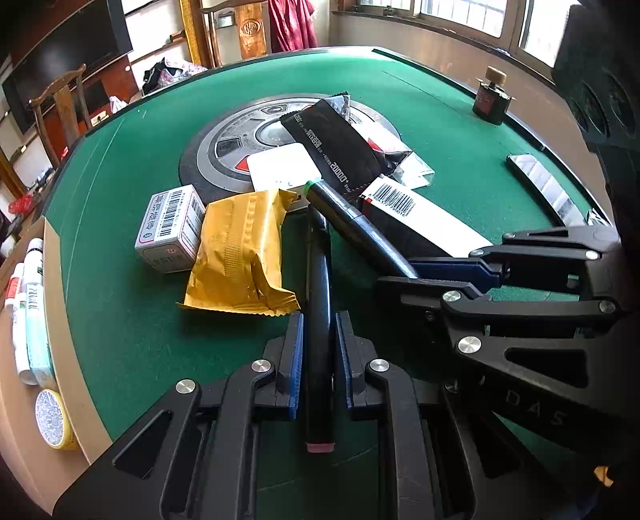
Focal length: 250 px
Any white square box in view? Yep
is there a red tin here Nope
Tell me the distance from the camera to the small barcoded box at (170, 230). If it isn't there, say 'none'. 123 mm
What's the distance from my viewpoint to the surface at (169, 200)? 136 mm
